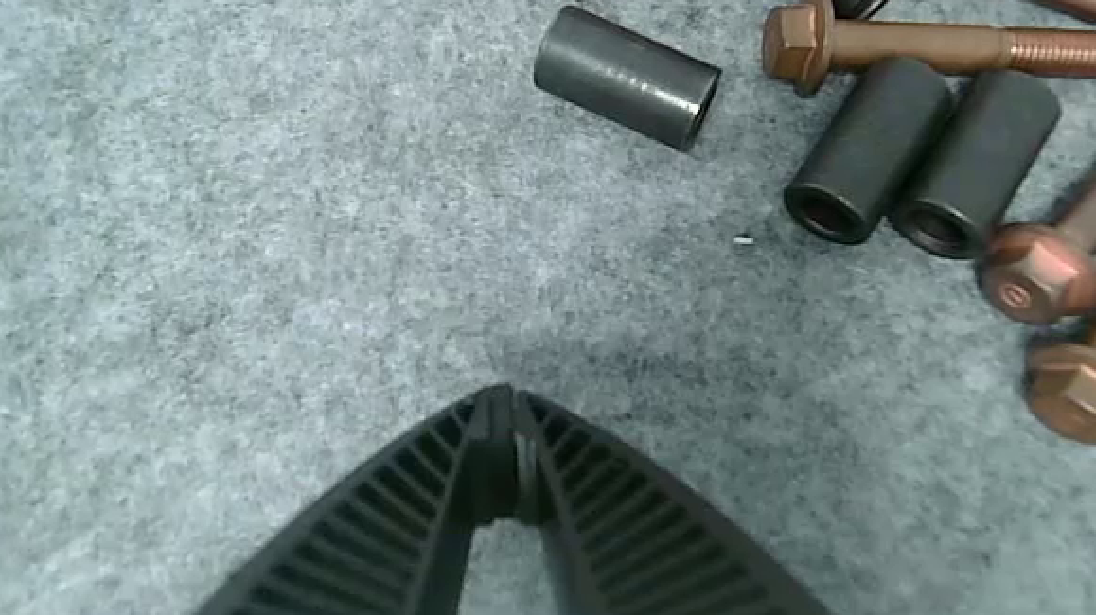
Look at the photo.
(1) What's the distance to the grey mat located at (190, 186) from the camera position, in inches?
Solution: ~6.9in
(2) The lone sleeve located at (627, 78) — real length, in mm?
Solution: ~35mm
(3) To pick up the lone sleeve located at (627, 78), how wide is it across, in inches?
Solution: ~0.7in
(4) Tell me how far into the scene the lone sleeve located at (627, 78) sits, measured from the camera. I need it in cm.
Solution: ~16.4cm
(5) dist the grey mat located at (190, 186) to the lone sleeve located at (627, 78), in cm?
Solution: ~9.1cm
